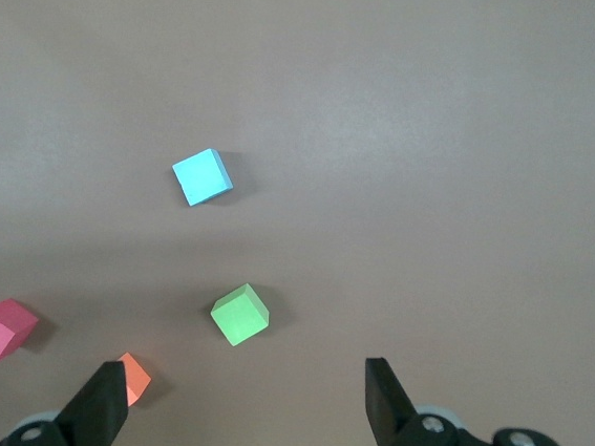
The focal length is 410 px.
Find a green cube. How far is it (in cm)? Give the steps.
Location: (241, 314)
Opposite edges: (218, 328), (261, 302)
Apparent span = √((261 - 218)² + (328 - 302)²) = 50 px
Physical span ≈ 7.2 cm
Depth = focal length · physical span / apparent span = 410 · 7.2 / 50 = 59.0 cm
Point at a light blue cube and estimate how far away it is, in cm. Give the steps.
Location: (200, 176)
Opposite edges: (192, 155), (212, 198)
Apparent span = √((212 - 192)² + (198 - 155)²) = 47 px
Physical span ≈ 6.5 cm
Depth = focal length · physical span / apparent span = 410 · 6.5 / 47 = 56.7 cm
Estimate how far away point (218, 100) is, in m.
0.606
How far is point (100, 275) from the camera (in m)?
0.637
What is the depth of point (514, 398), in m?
0.639
